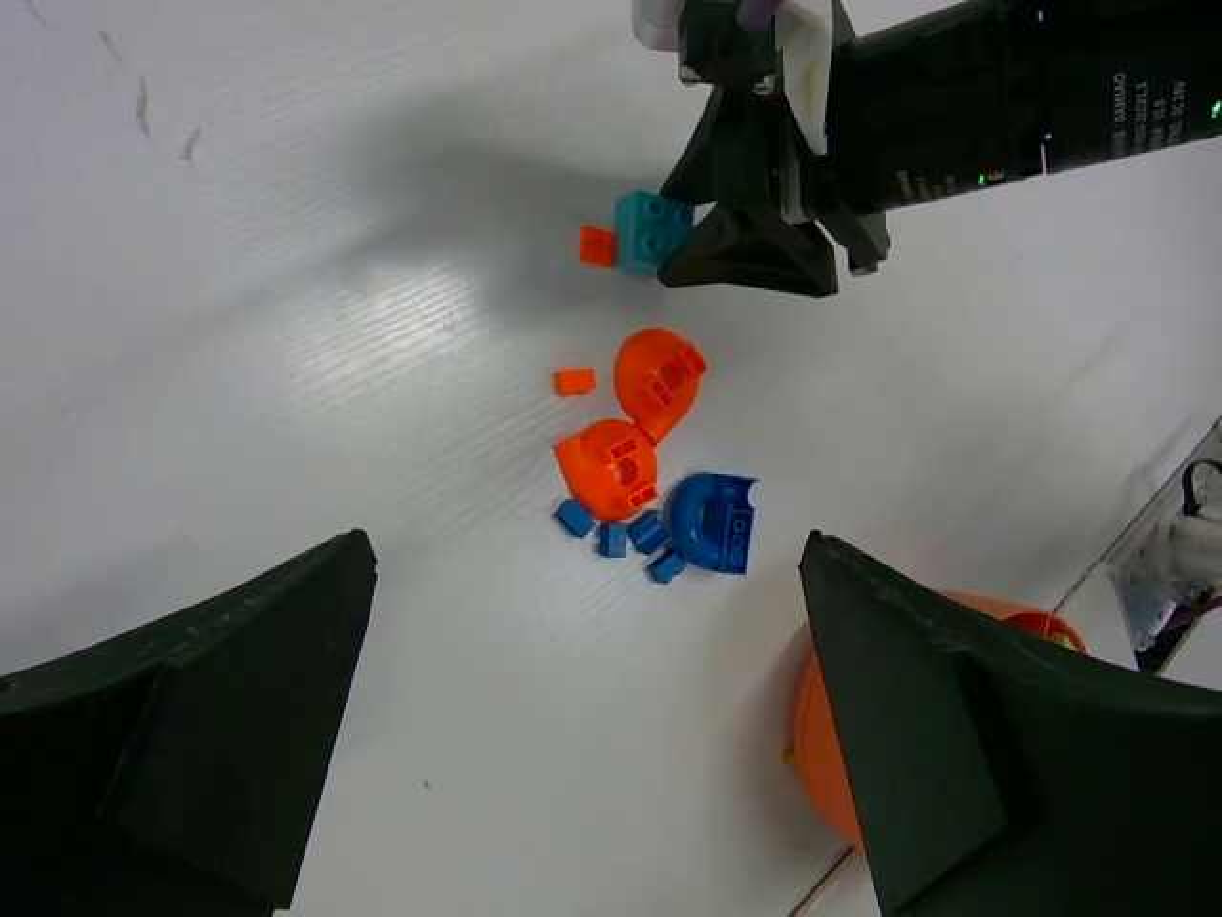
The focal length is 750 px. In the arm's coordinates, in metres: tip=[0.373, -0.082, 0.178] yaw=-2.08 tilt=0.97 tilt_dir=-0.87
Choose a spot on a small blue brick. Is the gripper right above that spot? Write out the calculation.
Small blue brick: pixel (575, 516)
Spot straight below the gripper: (404, 511)
Error right in the image: about 0.075 m
Error up in the image: about -0.004 m
Image right, in the arm's axes = (cos(yaw), sin(yaw)) = (cos(-2.08), sin(-2.08)) = (-0.487, -0.873)
Image up, in the arm's axes = (-sin(yaw), cos(yaw)) = (0.873, -0.487)
Move = error right * image right + error up * image up = 0.075 * (-0.487, -0.873) + (-0.004) * (0.873, -0.487) = (-0.040, -0.064) m
Goal = tip + move = (0.373, -0.082) + (-0.040, -0.064) = (0.333, -0.146) m
Length of the move = sqrt((-0.040)^2 + (-0.064)^2) = 0.075 m
Lined up (within 0.02 m)? 0.075 >= 0.02, so no
